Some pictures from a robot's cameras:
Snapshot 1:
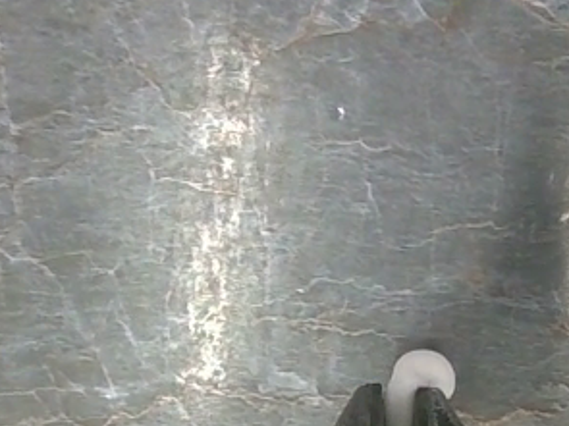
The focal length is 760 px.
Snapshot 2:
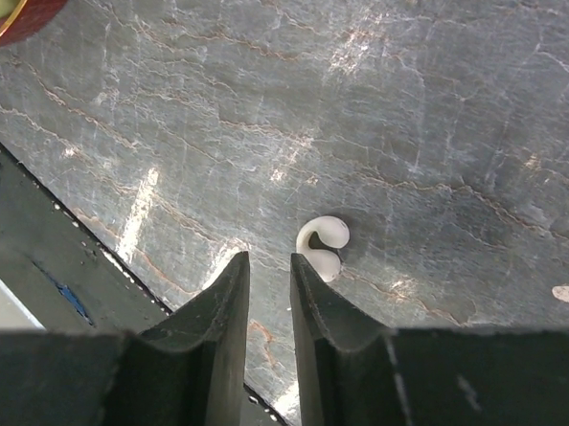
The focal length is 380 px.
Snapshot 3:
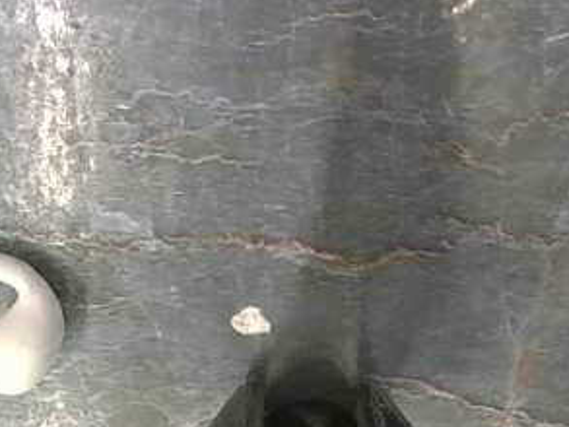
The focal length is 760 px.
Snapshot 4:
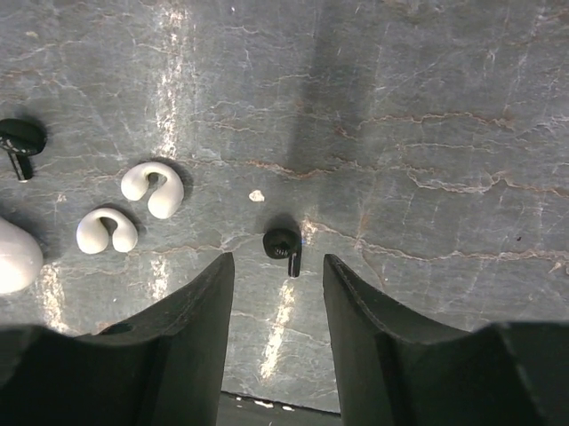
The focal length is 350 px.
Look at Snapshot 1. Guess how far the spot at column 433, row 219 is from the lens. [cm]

15.1 centimetres

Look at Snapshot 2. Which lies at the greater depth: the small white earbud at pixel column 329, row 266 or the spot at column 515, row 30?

the small white earbud at pixel column 329, row 266

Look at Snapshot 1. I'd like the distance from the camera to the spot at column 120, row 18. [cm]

16.1 centimetres

